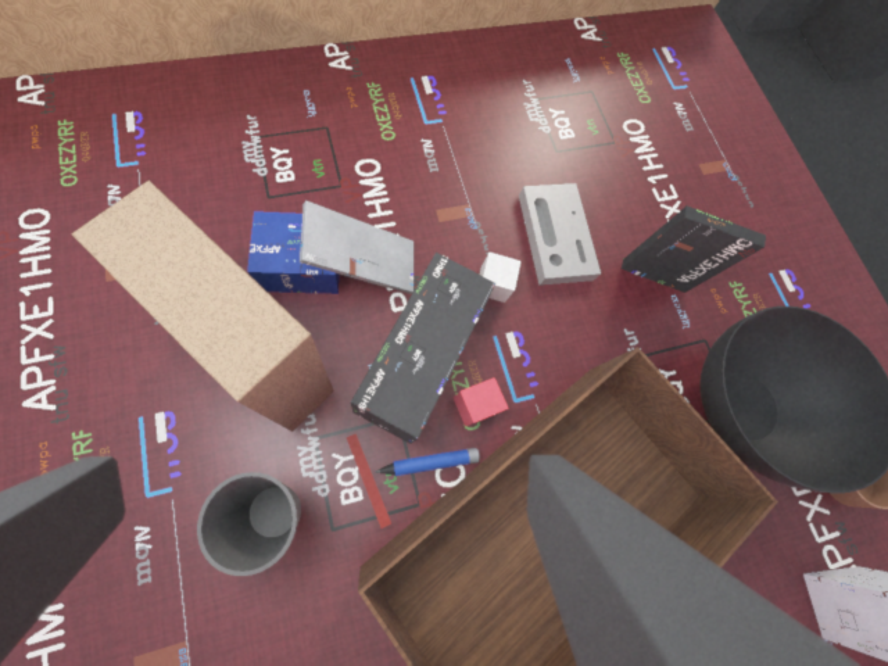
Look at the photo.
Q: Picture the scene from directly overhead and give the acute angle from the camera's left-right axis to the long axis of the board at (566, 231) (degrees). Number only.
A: 81
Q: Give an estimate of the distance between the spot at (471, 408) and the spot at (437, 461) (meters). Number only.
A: 0.063
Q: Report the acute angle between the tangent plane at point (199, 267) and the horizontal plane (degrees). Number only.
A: 0
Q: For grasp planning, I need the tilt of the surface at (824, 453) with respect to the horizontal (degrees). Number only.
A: 51
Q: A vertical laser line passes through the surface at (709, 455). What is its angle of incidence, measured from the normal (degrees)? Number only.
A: 90
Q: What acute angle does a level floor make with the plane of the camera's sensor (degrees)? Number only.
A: 20
